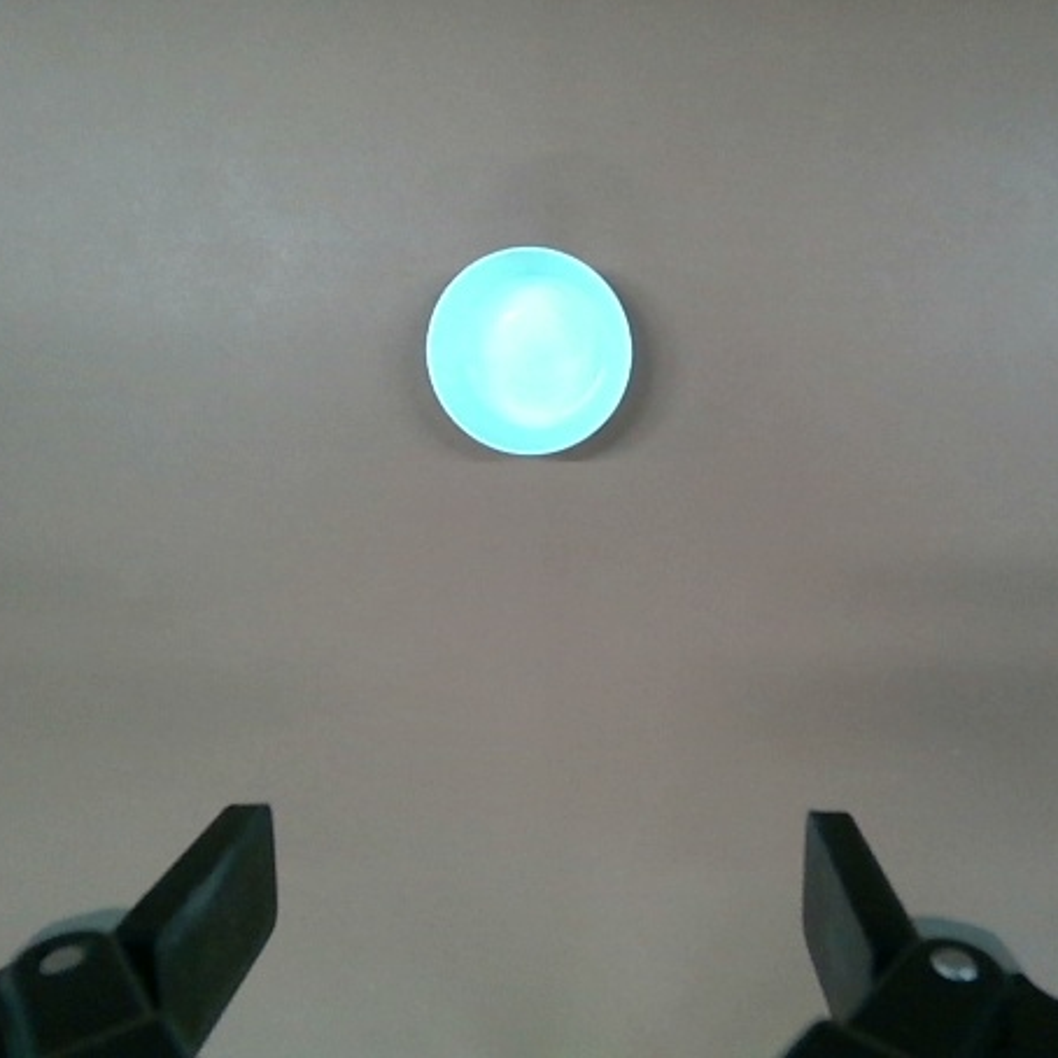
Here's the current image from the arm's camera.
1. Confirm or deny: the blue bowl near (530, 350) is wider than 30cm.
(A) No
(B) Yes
(A) No
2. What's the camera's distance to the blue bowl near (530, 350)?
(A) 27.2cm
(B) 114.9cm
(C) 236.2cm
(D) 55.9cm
(D) 55.9cm
